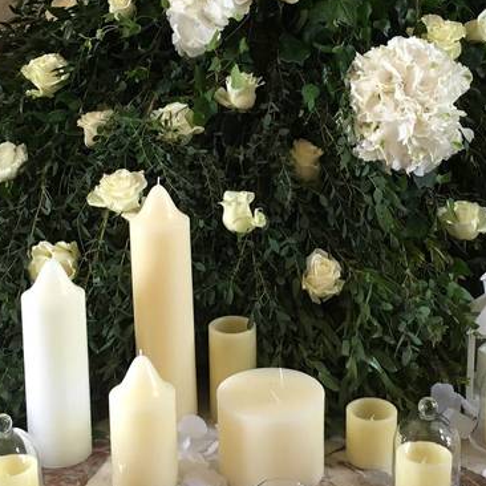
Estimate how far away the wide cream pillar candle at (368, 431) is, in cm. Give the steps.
Opposite edges: (371, 397), (371, 471)
True span: about 10.9 cm
Span in pixels = 471 - 397 = 74 px
Focal length: about 1110 px
Depth = focal length * true span / span in pixels = 1110 * 10.9 / 74 = 163.5 cm
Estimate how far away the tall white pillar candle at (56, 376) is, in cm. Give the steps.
Opposite edges: (51, 258), (60, 468)
True span: about 30.3 cm
Span in pixels = sqrt((60 - 51)^2 + (468 - 258)^2) = 210 px
Depth = focal length * true span / span in pixels = 1110 * 30.3 / 210 = 160.2 cm
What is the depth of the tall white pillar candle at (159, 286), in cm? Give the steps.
Opposite edges: (164, 188), (177, 413)
True span: about 34.1 cm
Span in pixels = sqrt((177 - 164)^2 + (413 - 188)^2) = 225 px
Depth = focal length * true span / span in pixels = 1110 * 34.1 / 225 = 168.2 cm
